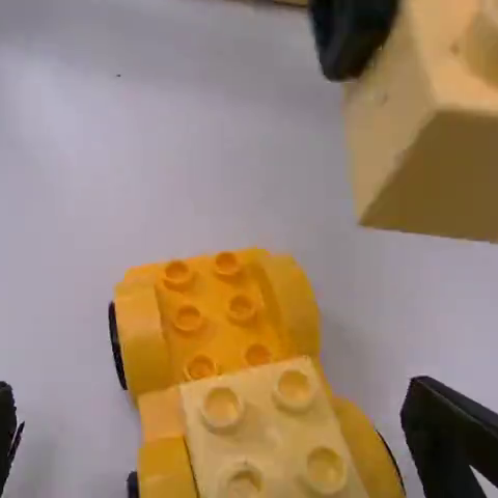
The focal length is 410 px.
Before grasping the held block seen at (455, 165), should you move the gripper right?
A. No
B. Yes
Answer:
B
